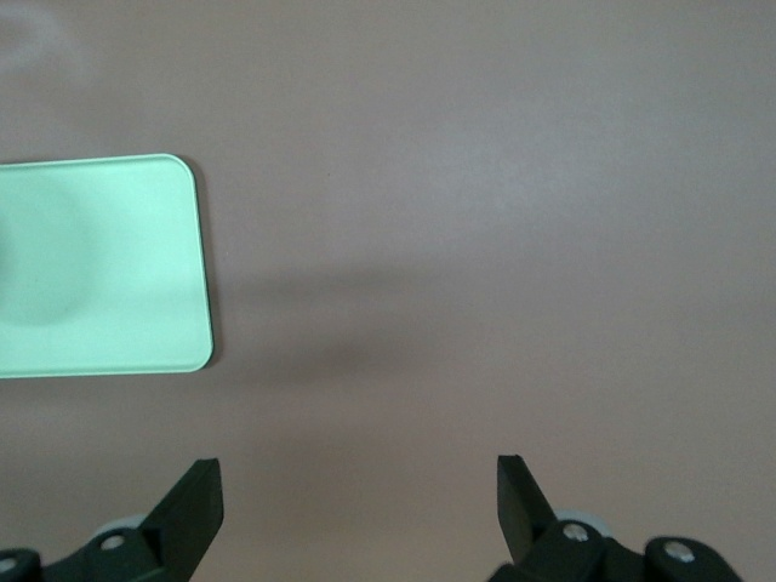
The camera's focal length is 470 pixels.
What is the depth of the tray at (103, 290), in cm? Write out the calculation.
True size: about 26.9 cm
Opposite edges: (98, 159), (106, 373)
Size in the image = sqrt((106 - 98)^2 + (373 - 159)^2) = 214 px
Depth = focal length * true size / size in the image = 470 * 26.9 / 214 = 59.1 cm
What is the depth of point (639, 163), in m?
0.521
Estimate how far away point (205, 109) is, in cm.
54.6
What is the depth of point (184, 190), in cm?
55.9
